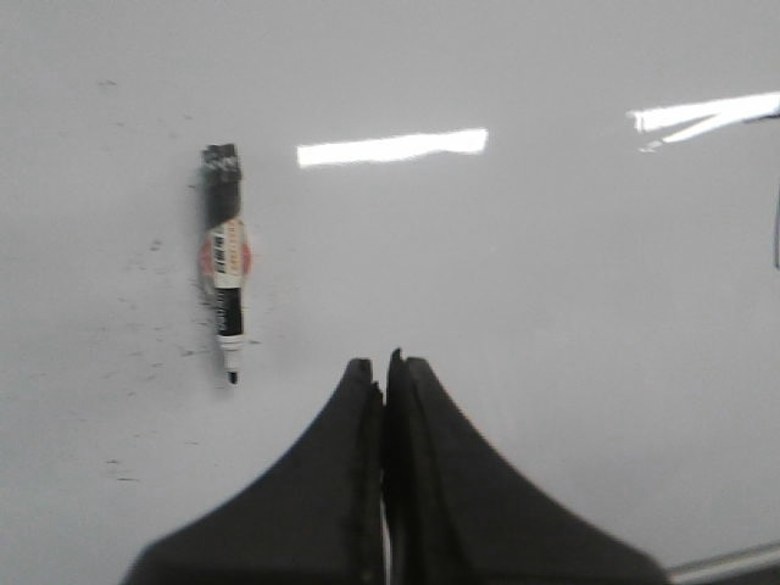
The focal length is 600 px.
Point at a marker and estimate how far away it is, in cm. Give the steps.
Location: (226, 256)
Edge pixels: (223, 355), (228, 144)
Size in the image = √((228 − 223)² + (355 − 144)²) = 211 px
Physical size ≈ 12.1 cm
Depth = focal length × physical size / size in the image = 600 × 12.1 / 211 = 34.4 cm
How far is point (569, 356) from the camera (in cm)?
41.8
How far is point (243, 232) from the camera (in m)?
0.347
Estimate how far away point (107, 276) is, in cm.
35.3
